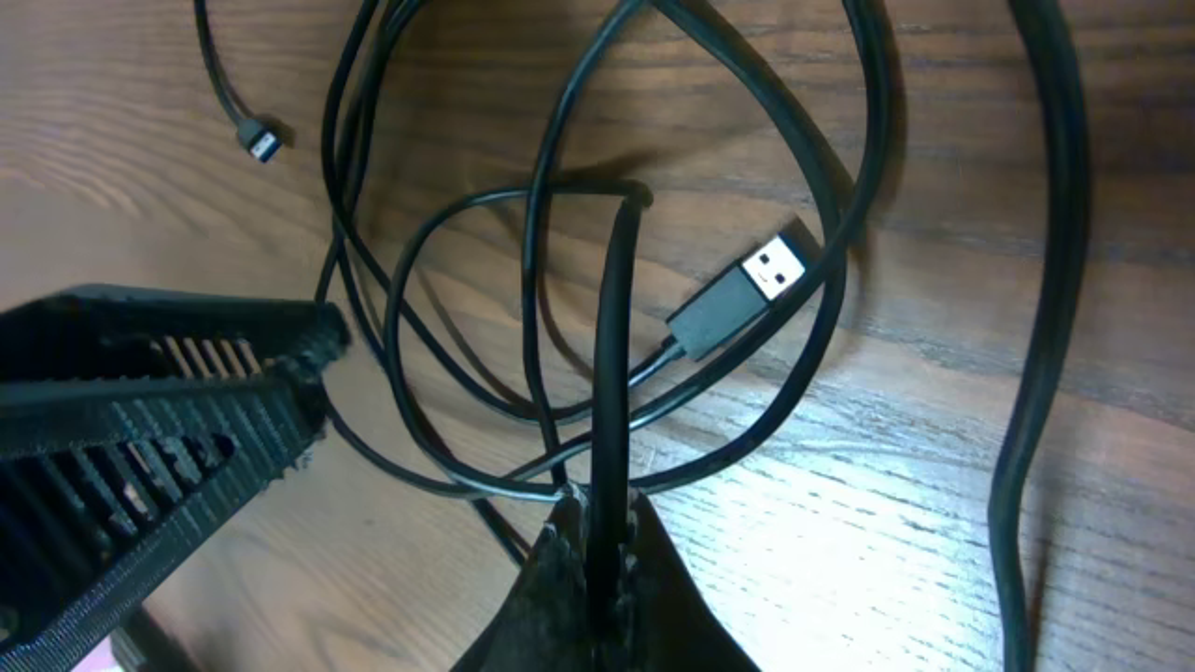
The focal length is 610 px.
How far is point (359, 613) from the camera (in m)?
0.32
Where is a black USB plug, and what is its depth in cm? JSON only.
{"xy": [732, 299], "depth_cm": 15.5}
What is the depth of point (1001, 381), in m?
0.13
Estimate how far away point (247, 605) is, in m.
0.41
